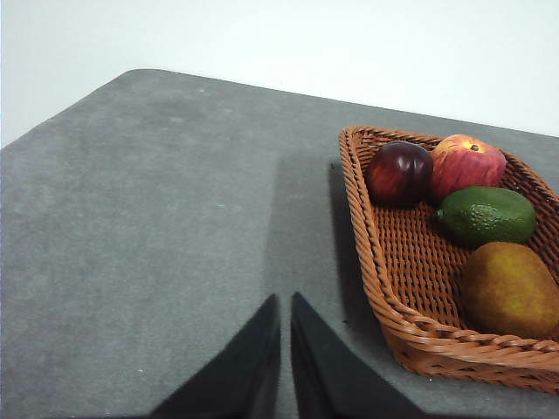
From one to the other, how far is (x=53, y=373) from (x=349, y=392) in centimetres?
19.8

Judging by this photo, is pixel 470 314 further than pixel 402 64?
No

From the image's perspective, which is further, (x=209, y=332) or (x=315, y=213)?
(x=315, y=213)

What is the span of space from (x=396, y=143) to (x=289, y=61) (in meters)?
0.36

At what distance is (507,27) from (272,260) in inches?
23.28

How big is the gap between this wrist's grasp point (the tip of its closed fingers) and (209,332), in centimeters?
14.1

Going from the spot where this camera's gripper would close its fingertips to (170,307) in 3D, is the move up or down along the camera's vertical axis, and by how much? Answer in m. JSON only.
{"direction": "down", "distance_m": 0.034}

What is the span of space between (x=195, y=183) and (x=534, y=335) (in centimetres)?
30.2

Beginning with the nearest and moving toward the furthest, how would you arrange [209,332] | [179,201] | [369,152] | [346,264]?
[209,332], [346,264], [179,201], [369,152]

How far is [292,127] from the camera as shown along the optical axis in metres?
0.56

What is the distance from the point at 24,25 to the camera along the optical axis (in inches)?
25.19

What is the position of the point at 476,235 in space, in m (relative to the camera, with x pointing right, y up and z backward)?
(0.160, -0.021, -0.335)

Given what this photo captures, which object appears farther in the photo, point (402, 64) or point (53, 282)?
point (402, 64)

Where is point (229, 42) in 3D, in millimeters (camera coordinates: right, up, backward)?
(-94, 279, -660)

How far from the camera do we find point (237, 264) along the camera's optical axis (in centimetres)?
30.4

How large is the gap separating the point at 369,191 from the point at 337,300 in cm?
13.8

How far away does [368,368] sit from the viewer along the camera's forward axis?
0.08m

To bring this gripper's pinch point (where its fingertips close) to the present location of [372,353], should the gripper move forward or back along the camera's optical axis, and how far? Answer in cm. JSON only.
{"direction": "forward", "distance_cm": 12.9}

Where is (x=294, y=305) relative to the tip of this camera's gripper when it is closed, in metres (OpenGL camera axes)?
(0.001, 0.003, 0.012)

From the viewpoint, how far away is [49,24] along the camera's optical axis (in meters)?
0.64

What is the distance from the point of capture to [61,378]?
208mm

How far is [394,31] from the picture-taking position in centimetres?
64.6

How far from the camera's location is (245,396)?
0.07 m

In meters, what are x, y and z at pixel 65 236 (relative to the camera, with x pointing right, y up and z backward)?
(-0.165, -0.020, -0.299)

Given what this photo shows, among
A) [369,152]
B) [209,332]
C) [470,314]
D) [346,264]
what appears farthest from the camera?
[369,152]

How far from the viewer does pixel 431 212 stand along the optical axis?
0.40 metres

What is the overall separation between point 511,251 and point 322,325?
224 millimetres
